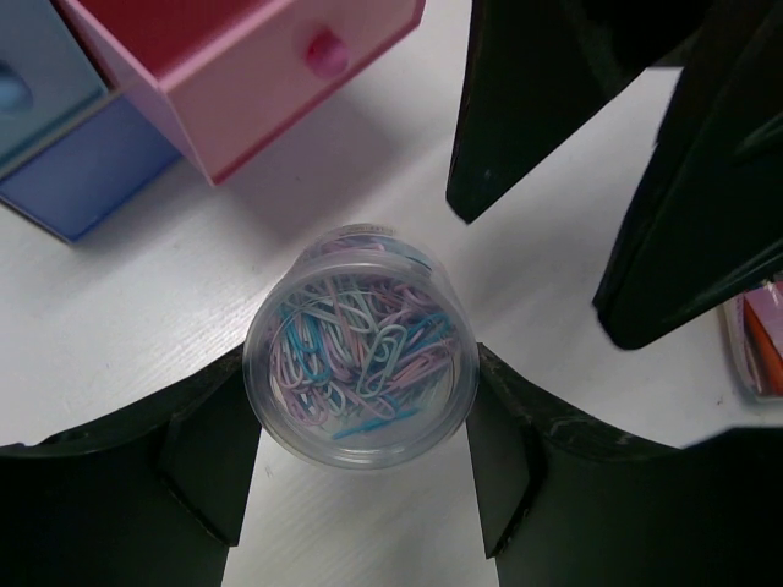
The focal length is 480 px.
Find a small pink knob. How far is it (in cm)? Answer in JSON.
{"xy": [327, 58], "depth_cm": 21.0}
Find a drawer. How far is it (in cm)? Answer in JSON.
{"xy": [224, 76], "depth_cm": 17.9}
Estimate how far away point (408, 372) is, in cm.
12.0
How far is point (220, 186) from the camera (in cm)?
31.8
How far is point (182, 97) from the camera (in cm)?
16.8
